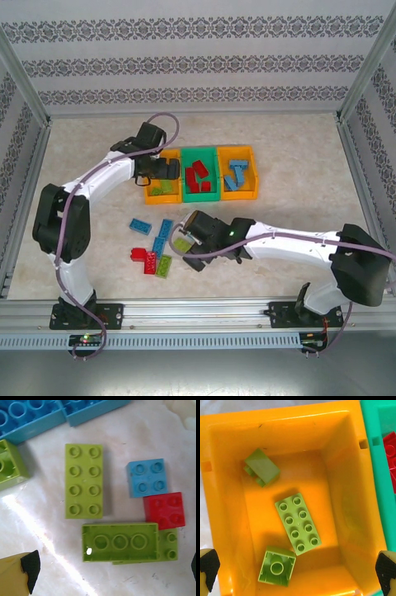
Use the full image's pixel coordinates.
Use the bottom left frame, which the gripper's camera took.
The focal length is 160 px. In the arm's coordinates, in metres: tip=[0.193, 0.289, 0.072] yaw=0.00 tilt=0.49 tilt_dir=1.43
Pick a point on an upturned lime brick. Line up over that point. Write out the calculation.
Upturned lime brick: at (120, 542)
Going straight down, the gripper lands at: (111, 542)
Gap right in the image ≈ 0.008 m
Gap up in the image ≈ 0.000 m
Image right, in the arm's axes = (cos(yaw), sin(yaw)) = (cos(0.00), sin(0.00)) = (1.000, 0.000)
Image up, in the arm's axes = (-sin(yaw), cos(yaw)) = (0.000, 1.000)
Move = gap right × image right + gap up × image up = 0.008 × (1.000, 0.000) + 0.000 × (0.000, 1.000) = (0.008, 0.000) m
Target = tip + move = (0.193, 0.289) + (0.008, 0.000) = (0.201, 0.289) m
Distance to move = √(0.008² + 0.000²) = 0.008 m
Lined up before moving (within 0.02 m)? 0.008 < 0.02, so yes
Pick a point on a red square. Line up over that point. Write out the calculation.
Red square: at (164, 509)
Going straight down, the gripper lands at: (111, 542)
Gap right in the image ≈ 0.048 m
Gap up in the image ≈ 0.028 m
Image right, in the arm's axes = (cos(yaw), sin(yaw)) = (cos(0.00), sin(0.00)) = (1.000, 0.000)
Image up, in the arm's axes = (-sin(yaw), cos(yaw)) = (0.000, 1.000)
Move = gap right × image right + gap up × image up = 0.048 × (1.000, 0.000) + 0.028 × (0.000, 1.000) = (0.048, 0.028) m
Target = tip + move = (0.193, 0.289) + (0.048, 0.028) = (0.241, 0.317) m
Distance to move = √(0.048² + 0.028²) = 0.056 m
Lined up before moving (within 0.02 m)? 0.056 ≥ 0.02, so no
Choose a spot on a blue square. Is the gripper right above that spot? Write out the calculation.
Blue square: at (148, 477)
Going straight down, the gripper lands at: (111, 542)
Gap right in the image ≈ 0.032 m
Gap up in the image ≈ 0.056 m
Image right, in the arm's axes = (cos(yaw), sin(yaw)) = (cos(0.00), sin(0.00)) = (1.000, 0.000)
Image up, in the arm's axes = (-sin(yaw), cos(yaw)) = (0.000, 1.000)
Move = gap right × image right + gap up × image up = 0.032 × (1.000, 0.000) + 0.056 × (0.000, 1.000) = (0.032, 0.056) m
Target = tip + move = (0.193, 0.289) + (0.032, 0.056) = (0.225, 0.345) m
Distance to move = √(0.032² + 0.056²) = 0.064 m
Lined up (within 0.02 m)? 0.064 ≥ 0.02, so no
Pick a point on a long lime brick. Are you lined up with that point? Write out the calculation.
Long lime brick: at (84, 481)
Going straight down, the gripper lands at: (111, 542)
Gap right in the image ≈ -0.023 m
Gap up in the image ≈ 0.052 m
Image right, in the arm's axes = (cos(yaw), sin(yaw)) = (cos(0.00), sin(0.00)) = (1.000, 0.000)
Image up, in the arm's axes = (-sin(yaw), cos(yaw)) = (0.000, 1.000)
Move = gap right × image right + gap up × image up = -0.023 × (1.000, 0.000) + 0.052 × (0.000, 1.000) = (-0.023, 0.052) m
Target = tip + move = (0.193, 0.289) + (-0.023, 0.052) = (0.170, 0.341) m
Distance to move = √((-0.023)² + 0.052²) = 0.057 m
Lined up (within 0.02 m)? 0.057 ≥ 0.02, so no
